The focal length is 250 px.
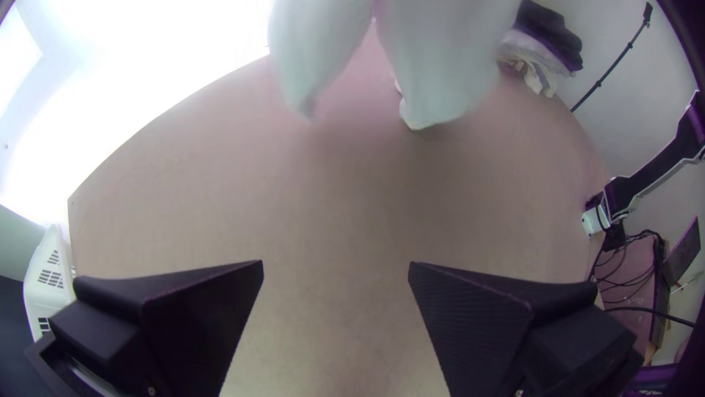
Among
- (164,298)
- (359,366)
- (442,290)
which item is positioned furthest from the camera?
(359,366)

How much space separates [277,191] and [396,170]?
0.17 m

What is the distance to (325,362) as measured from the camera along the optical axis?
26.5 cm

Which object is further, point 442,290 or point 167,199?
point 167,199

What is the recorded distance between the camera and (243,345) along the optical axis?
26.8 cm

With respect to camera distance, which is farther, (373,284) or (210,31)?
(210,31)

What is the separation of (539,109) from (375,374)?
0.64m

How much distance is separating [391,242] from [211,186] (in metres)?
0.26

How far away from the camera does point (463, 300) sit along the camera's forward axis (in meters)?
0.07

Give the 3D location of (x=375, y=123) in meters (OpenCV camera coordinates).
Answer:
(0.064, -0.126, 0.381)

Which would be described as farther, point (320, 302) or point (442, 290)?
point (320, 302)

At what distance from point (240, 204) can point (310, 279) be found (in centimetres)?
13.8

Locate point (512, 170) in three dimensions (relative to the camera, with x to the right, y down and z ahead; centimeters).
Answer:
(31.2, -5.8, 36.4)

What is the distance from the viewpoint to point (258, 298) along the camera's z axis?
0.950 feet

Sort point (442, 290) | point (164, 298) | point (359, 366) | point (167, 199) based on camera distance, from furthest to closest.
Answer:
1. point (167, 199)
2. point (359, 366)
3. point (442, 290)
4. point (164, 298)

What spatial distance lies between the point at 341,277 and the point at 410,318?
104 mm

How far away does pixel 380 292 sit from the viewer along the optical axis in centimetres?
29.7

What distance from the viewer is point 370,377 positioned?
10.19 inches

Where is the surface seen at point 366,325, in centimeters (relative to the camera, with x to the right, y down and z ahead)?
(3.8, 14.8, 28.2)

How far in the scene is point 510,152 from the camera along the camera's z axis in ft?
1.24

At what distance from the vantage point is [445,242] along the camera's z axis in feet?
1.05

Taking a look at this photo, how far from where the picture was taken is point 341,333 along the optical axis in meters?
0.28

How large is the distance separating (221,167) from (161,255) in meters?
0.16
